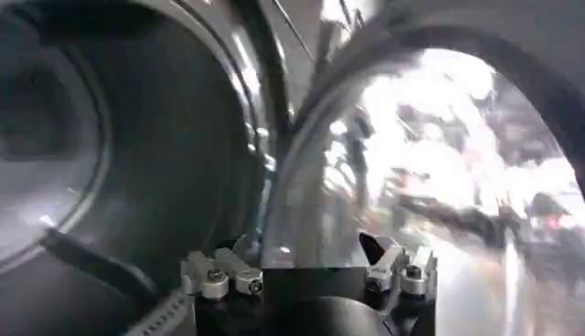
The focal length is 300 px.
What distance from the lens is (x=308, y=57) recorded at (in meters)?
0.638
